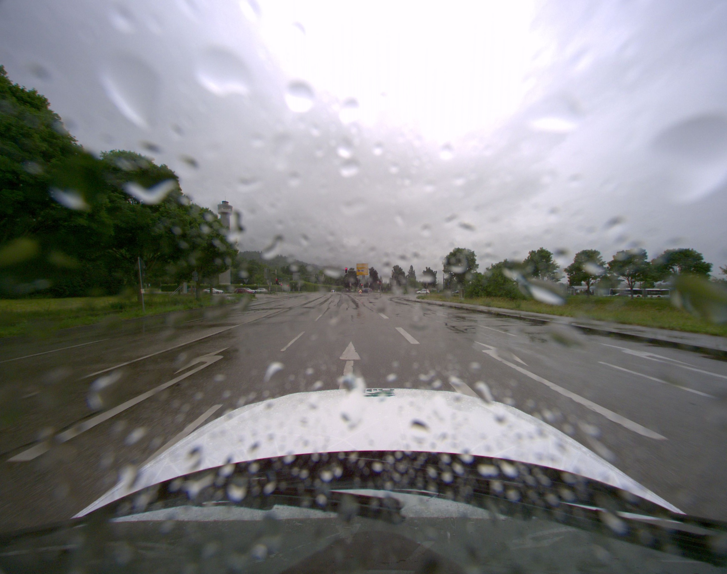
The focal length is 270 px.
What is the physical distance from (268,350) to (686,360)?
9225 millimetres

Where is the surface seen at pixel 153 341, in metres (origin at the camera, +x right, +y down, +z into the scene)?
(-6.75, 1.73, 8.53)

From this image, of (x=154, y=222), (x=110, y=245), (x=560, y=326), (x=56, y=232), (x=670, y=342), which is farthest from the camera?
(x=110, y=245)

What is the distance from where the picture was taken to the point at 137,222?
18.6 m

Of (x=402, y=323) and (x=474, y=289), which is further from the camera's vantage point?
(x=474, y=289)

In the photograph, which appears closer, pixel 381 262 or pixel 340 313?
pixel 340 313

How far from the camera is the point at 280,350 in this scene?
22.1 feet

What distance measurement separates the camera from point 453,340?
7.68 metres

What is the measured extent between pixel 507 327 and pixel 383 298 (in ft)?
163

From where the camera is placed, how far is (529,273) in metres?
54.7

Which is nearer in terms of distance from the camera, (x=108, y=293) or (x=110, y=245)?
(x=110, y=245)

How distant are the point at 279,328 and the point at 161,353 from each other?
3.95 m

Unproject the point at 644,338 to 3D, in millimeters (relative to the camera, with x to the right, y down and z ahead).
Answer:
(7867, 1496, 7741)

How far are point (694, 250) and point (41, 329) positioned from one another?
282 ft

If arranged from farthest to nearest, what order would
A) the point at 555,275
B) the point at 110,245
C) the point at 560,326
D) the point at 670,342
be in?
the point at 555,275 → the point at 110,245 → the point at 560,326 → the point at 670,342

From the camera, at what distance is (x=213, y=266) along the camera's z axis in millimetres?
38171

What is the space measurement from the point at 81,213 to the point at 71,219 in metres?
3.12

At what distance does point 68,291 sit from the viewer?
43.8 m

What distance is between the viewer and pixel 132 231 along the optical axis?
19.0 metres

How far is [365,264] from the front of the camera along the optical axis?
60.3 metres

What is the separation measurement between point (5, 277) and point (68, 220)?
37068mm

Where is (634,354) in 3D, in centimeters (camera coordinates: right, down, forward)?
(593, 153, 607)

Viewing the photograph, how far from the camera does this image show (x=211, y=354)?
650 centimetres
